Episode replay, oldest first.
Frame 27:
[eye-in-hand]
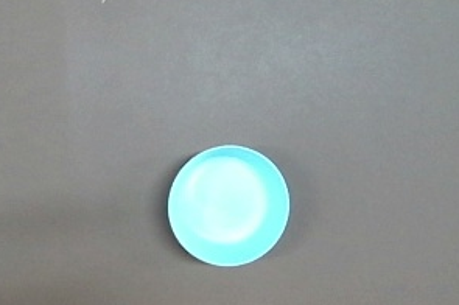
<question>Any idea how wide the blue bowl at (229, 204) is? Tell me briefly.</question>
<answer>It's about 123 millimeters across.</answer>
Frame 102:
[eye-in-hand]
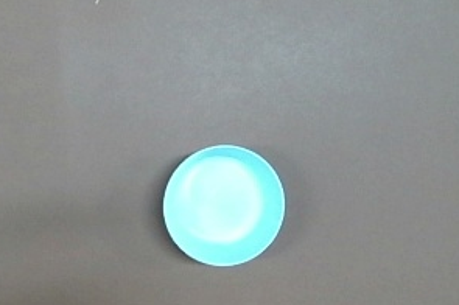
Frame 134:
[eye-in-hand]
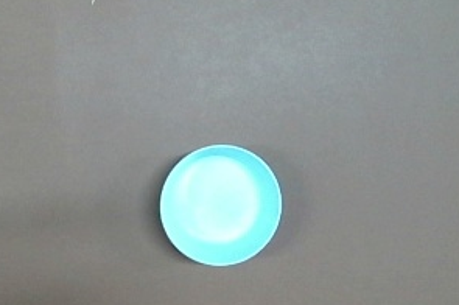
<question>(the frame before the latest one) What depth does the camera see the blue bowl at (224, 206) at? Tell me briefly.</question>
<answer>The blue bowl at (224, 206) sits about 620 millimeters away.</answer>
